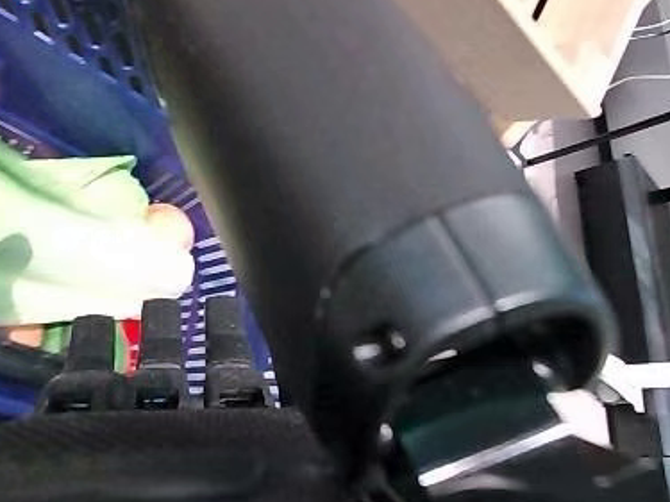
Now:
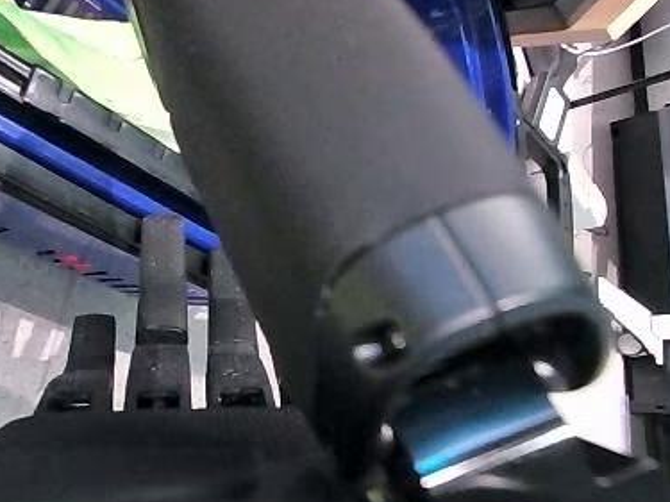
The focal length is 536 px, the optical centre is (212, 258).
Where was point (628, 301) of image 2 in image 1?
hidden
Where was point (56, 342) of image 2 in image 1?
hidden
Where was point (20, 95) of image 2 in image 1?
out of view
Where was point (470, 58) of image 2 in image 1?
hidden
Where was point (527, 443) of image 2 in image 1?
on the gripper
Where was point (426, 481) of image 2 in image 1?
on the gripper
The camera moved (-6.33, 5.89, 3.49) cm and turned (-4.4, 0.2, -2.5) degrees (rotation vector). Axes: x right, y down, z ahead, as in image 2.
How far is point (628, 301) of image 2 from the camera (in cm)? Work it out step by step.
Match in image 1: hidden, so can't triangulate
Estimated depth ~ 115.1 cm
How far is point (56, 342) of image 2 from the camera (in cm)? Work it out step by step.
Match in image 1: hidden, so can't triangulate
Estimated depth ~ 51.0 cm
